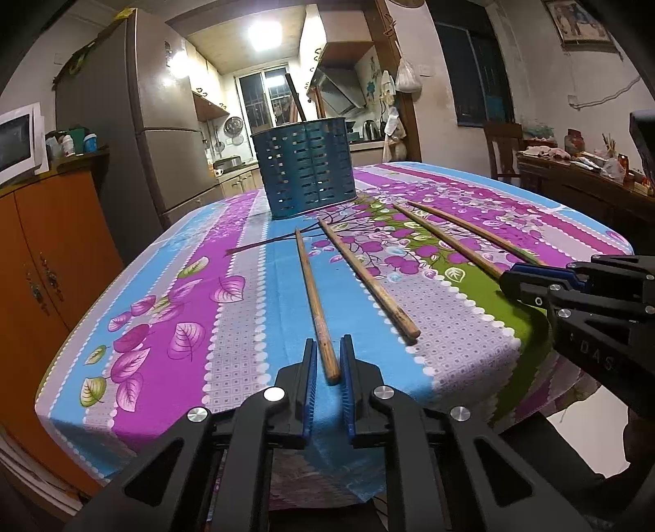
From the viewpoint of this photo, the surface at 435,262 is 0.19 m away.
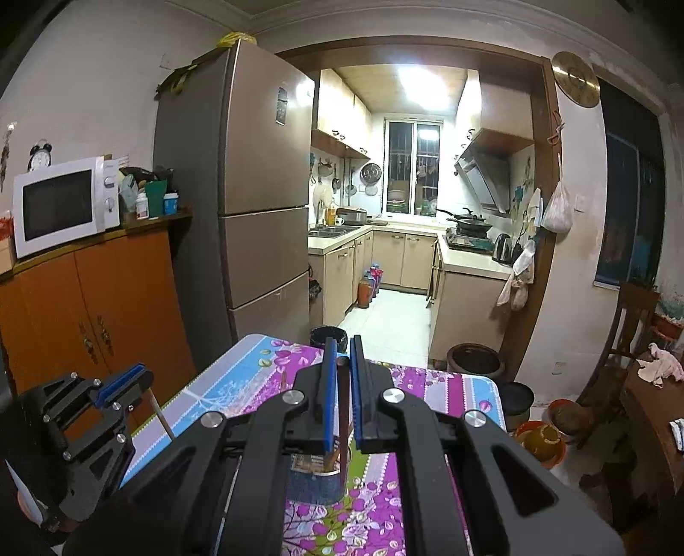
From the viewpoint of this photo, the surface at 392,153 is 3.25 m away.
